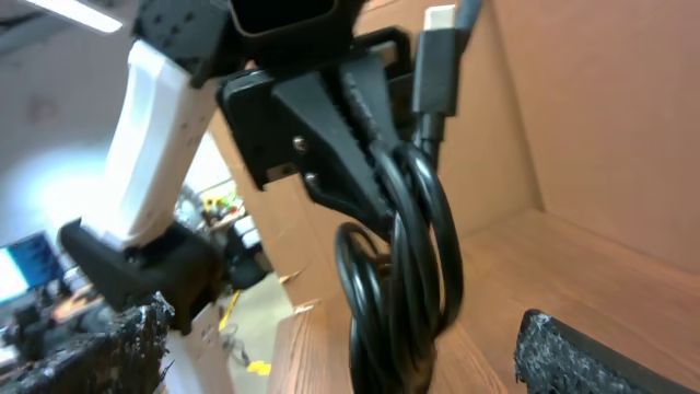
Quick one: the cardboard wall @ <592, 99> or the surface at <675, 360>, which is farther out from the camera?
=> the cardboard wall @ <592, 99>
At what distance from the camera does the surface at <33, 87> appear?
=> 123 inches
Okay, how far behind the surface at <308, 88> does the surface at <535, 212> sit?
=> 33 inches
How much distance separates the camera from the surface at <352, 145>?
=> 6 inches
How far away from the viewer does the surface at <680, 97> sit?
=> 19 inches
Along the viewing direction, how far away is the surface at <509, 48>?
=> 33 inches
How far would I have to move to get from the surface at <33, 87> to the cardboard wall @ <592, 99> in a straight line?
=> 163 inches
